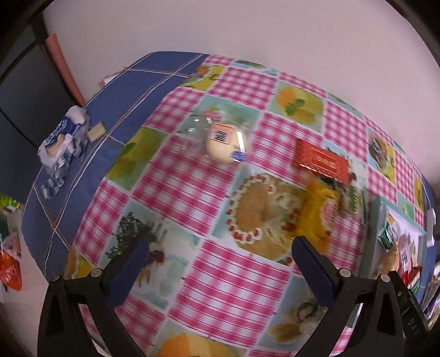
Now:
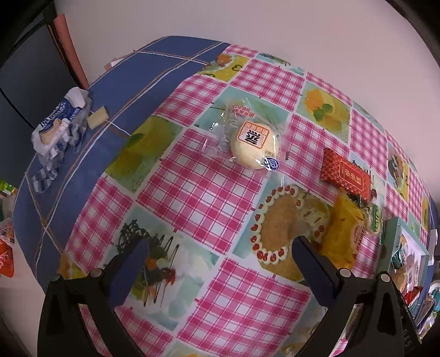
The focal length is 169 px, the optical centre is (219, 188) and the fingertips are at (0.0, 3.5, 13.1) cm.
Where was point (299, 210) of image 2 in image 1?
[271, 195]
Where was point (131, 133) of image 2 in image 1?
[125, 143]
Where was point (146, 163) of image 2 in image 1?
[139, 166]
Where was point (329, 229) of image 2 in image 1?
[302, 211]
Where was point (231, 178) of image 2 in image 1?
[208, 172]
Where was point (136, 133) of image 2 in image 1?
[130, 142]
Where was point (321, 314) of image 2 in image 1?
[306, 294]
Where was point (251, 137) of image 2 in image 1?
[219, 136]
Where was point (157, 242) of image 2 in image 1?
[148, 228]
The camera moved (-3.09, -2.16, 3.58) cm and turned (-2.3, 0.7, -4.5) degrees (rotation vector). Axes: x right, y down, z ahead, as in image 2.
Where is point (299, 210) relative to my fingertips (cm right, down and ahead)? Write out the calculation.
Same point in image 1: (271, 195)
Lens distortion: too large to triangulate
Estimated depth ≈ 19.4 cm
Right of the camera ≈ 10.0 cm
Down from the camera ≈ 2.8 cm
From the fingertips = (right, down, depth) − fingertips = (10.0, 2.8, 19.4) − (0.0, 3.5, 13.1) = (10.0, -0.7, 6.3) cm
Would the fingertips close on that exact spot? no
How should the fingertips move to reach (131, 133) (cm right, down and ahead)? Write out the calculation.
Same point in image 1: (125, 143)
Lens distortion: too large to triangulate
Estimated depth ≈ 21.9 cm
Right of the camera ≈ -13.2 cm
Down from the camera ≈ -8.3 cm
From the fingertips = (right, down, depth) − fingertips = (-13.2, -8.3, 21.9) − (0.0, 3.5, 13.1) = (-13.2, -11.8, 8.8) cm
Would the fingertips close on that exact spot? no
